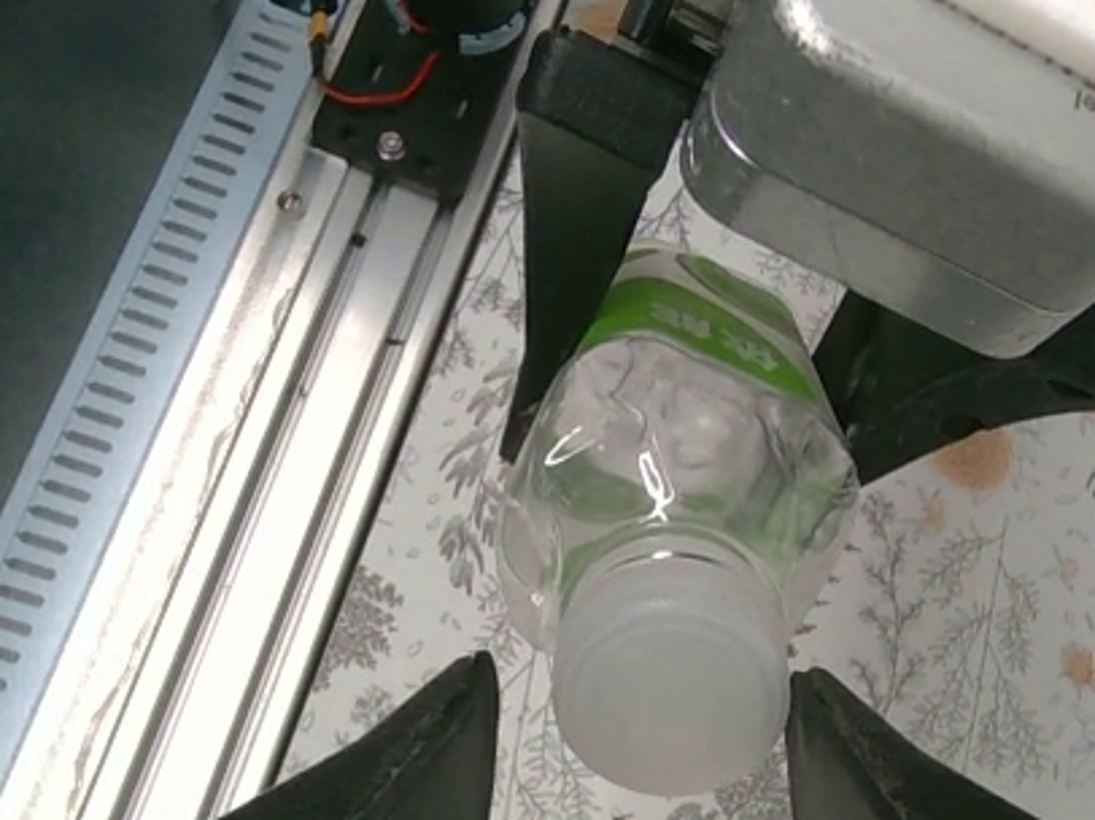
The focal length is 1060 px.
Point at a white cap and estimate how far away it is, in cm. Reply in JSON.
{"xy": [667, 664], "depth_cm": 13.9}
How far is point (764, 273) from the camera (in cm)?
51.1
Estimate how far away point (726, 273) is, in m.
0.24
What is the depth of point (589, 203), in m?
0.16
